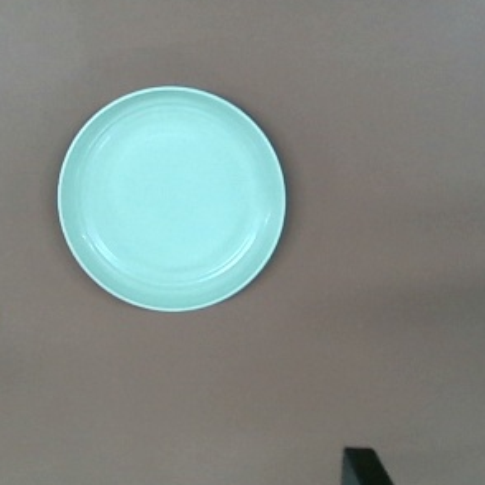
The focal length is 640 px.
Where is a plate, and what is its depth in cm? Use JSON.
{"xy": [170, 180], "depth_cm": 57.1}
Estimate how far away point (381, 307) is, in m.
0.598
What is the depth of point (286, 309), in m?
0.601
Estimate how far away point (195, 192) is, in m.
0.573
